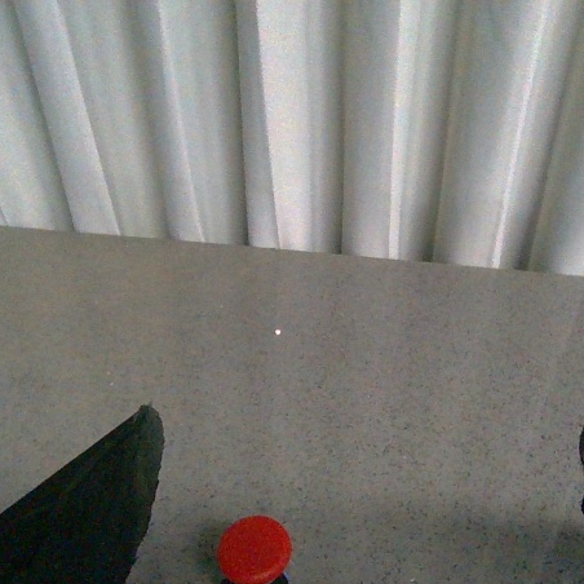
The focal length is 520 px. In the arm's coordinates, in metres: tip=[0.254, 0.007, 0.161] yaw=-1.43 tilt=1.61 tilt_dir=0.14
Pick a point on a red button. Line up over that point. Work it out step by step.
Red button: pixel (253, 551)
Going straight down, the gripper lands: below the image
Offset right in the image ≈ -0.037 m
Offset up in the image ≈ 0.098 m
Image right, in the arm's axes = (cos(yaw), sin(yaw)) = (cos(-1.43), sin(-1.43)) = (0.140, -0.990)
Image up, in the arm's axes = (-sin(yaw), cos(yaw)) = (0.990, 0.140)
Move = offset right × image right + offset up × image up = -0.037 × (0.140, -0.990) + 0.098 × (0.990, 0.140) = (0.092, 0.050) m
Goal = tip + move = (0.254, 0.007) + (0.092, 0.050) = (0.346, 0.057) m
Length of the move = √(0.092² + 0.050²) = 0.105 m
Lined up before moving (within 0.02 m)? 0.105 ≥ 0.02, so no
